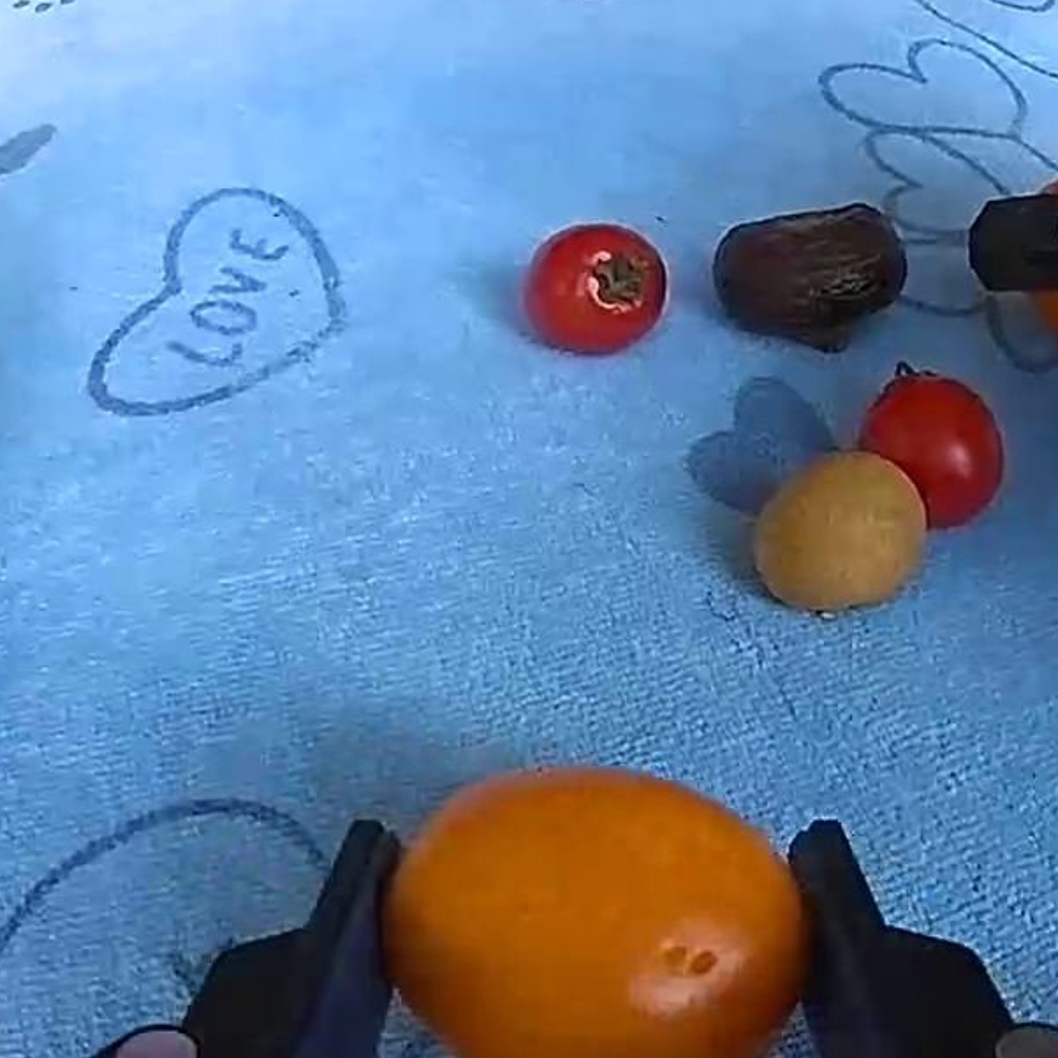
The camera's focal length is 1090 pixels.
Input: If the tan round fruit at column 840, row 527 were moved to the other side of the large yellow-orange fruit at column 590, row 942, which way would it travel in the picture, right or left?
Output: left
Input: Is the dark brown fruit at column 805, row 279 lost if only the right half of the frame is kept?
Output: no
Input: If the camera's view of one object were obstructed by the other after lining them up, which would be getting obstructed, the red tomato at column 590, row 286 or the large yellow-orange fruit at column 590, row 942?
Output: the red tomato
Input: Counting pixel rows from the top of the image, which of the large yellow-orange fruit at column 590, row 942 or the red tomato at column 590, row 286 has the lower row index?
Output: the red tomato
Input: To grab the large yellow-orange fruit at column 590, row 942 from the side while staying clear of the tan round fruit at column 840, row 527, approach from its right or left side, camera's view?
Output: left
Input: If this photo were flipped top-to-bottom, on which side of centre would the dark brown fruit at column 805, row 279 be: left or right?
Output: right
